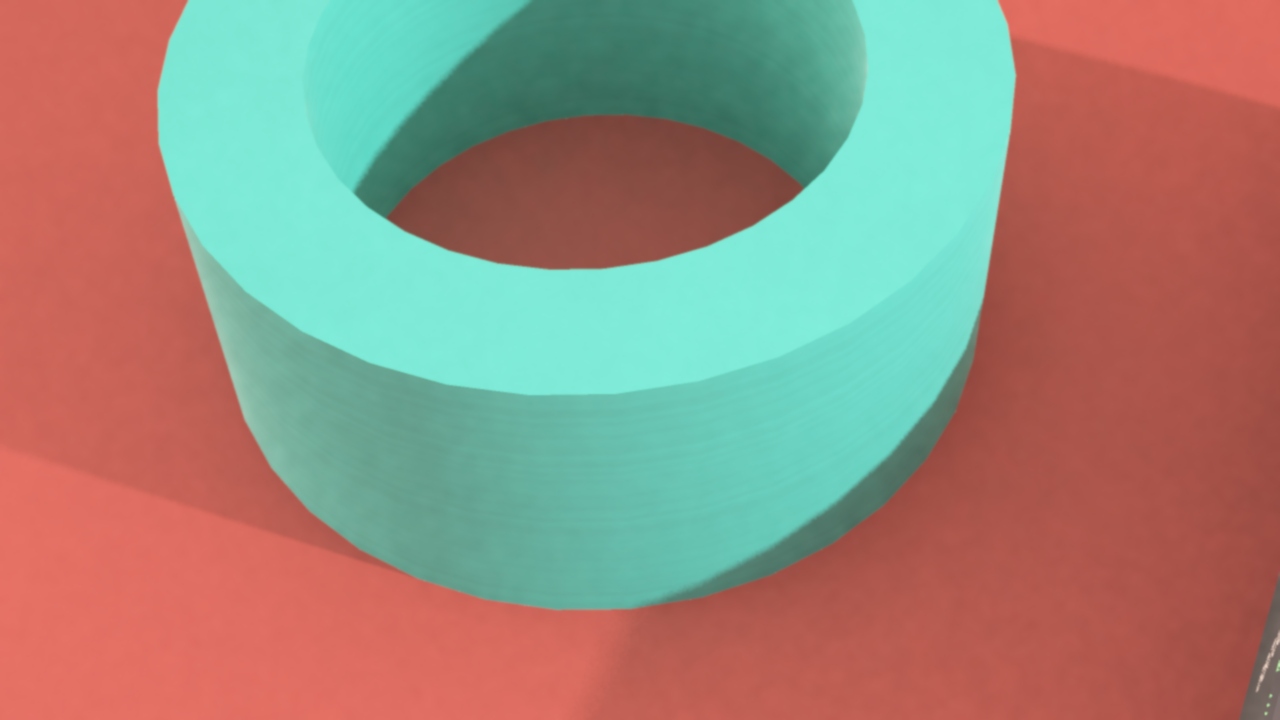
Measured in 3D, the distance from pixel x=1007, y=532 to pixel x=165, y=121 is 0.127m.
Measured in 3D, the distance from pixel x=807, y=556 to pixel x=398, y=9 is 0.100m.
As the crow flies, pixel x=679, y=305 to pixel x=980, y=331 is 0.074m.
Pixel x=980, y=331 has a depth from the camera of 0.296m.
